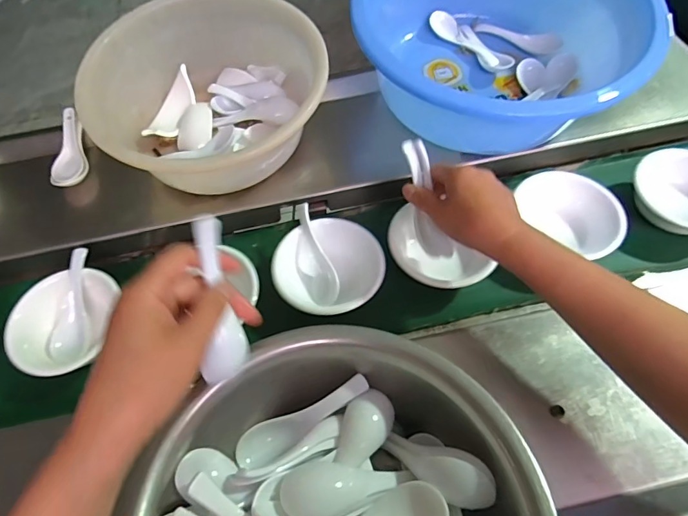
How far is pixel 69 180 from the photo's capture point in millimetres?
515

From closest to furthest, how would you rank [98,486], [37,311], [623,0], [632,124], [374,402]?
[98,486] < [374,402] < [37,311] < [623,0] < [632,124]

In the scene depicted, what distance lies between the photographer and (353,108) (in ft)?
2.120

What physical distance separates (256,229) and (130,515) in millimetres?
336

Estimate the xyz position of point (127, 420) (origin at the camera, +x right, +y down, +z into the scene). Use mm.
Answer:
(-111, 84, 222)

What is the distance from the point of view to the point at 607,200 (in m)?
0.504

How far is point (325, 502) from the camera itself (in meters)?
0.306

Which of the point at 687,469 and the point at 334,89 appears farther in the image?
the point at 334,89

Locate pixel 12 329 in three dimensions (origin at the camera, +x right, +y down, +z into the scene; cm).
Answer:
(-33.3, 7.1, 42.5)

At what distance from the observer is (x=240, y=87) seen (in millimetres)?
565

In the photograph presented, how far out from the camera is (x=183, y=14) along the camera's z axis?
0.527 meters

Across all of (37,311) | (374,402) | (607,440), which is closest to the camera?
(374,402)

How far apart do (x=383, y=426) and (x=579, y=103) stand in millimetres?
388

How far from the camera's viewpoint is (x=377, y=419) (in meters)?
0.342

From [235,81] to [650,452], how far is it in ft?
1.960

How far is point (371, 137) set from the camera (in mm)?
662

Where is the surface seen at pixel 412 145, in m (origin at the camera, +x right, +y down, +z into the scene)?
(0.067, -0.111, 0.444)

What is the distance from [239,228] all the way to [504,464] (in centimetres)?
38.2

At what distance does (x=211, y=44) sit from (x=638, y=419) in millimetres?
610

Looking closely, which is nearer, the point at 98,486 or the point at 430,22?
the point at 98,486

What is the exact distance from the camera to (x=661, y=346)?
302 millimetres

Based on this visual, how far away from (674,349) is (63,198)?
0.637 m

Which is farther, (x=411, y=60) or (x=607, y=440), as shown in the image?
(x=411, y=60)
